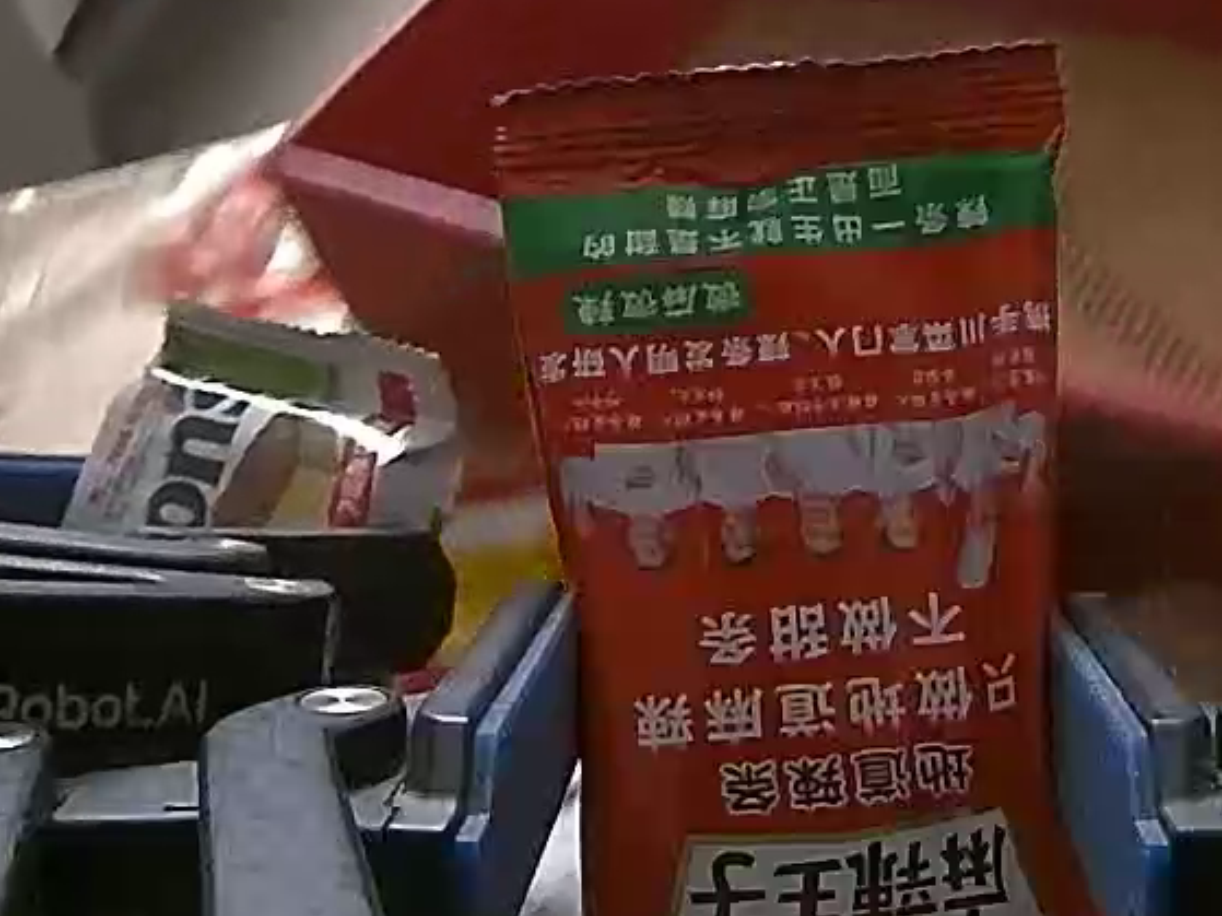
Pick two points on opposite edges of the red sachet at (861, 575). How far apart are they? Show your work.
True size ≈ 3.8 cm
Edge pixels: (575, 604), (1051, 556)
Apparent size = √((1051 - 575)² + (604 - 556)²) = 478 px
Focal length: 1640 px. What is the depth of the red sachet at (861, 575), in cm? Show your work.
Depth = focal length · true size / apparent size = 1640 · 3.8 / 478 = 13.0 cm
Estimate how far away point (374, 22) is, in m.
1.027
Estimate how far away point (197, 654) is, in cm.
12.9
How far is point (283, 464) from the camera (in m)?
0.194
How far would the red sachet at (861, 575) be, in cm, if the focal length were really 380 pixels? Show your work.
Depth = focal length · true size / apparent size = 380 · 3.8 / 478 = 3.0 cm
